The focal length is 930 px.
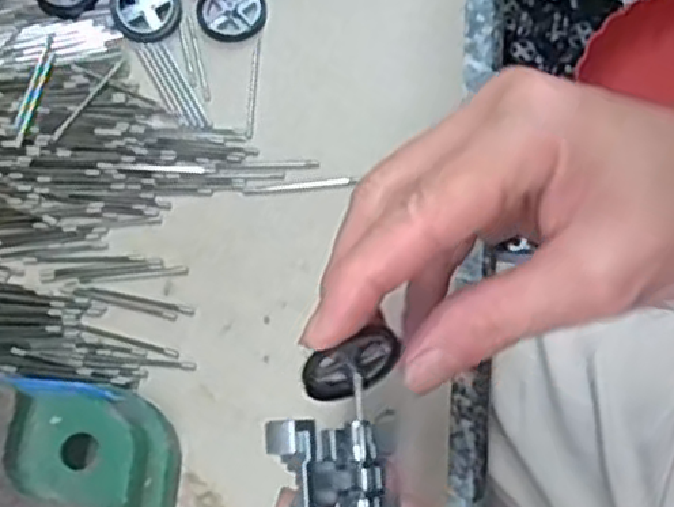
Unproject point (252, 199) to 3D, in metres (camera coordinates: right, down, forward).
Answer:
(-0.032, -0.020, 0.349)

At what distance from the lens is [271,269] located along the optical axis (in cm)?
33.7

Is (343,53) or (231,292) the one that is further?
(343,53)

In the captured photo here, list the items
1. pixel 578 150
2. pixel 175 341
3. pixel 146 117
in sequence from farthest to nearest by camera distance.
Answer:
1. pixel 146 117
2. pixel 175 341
3. pixel 578 150

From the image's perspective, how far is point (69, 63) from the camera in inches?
14.72

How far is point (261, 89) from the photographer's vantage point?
36.7cm

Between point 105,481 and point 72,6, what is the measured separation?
20.3 centimetres

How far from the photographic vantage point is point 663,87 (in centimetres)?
86.2

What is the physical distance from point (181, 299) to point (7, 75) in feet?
0.399

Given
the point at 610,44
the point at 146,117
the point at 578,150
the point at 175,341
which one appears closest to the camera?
the point at 578,150

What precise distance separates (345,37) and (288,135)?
0.050 metres

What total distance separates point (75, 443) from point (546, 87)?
0.179 metres

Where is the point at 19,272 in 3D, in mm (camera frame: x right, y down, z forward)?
(-116, 7, 341)

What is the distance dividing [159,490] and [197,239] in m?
0.095

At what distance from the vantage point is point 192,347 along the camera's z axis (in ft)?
1.075

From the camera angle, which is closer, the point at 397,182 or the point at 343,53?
the point at 397,182

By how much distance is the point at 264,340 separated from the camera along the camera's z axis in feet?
1.070

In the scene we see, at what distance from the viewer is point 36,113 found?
365 millimetres

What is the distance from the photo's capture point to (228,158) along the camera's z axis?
356mm

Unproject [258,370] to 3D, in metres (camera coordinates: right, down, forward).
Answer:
(-0.027, 0.041, 0.322)

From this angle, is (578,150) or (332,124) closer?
(578,150)

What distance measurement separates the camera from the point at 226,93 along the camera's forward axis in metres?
0.366

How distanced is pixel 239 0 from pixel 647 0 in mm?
573
